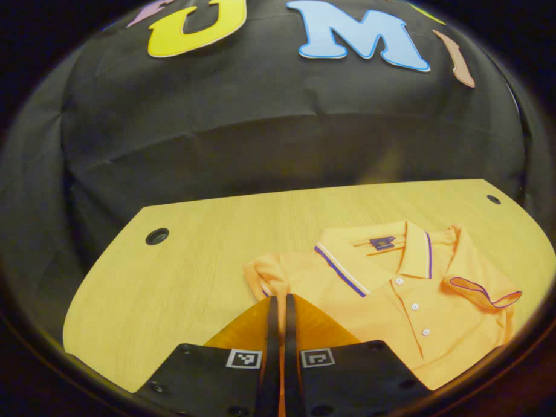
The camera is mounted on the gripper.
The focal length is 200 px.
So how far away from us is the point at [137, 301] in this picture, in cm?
21.8 centimeters, roughly.
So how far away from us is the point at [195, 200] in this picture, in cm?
53.1 centimeters, roughly.
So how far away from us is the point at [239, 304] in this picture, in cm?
21.6 centimeters, roughly.
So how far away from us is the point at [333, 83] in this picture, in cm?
36.8 centimeters, roughly.
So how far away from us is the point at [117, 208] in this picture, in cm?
53.1 centimeters, roughly.
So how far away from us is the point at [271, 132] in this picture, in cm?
43.9 centimeters, roughly.
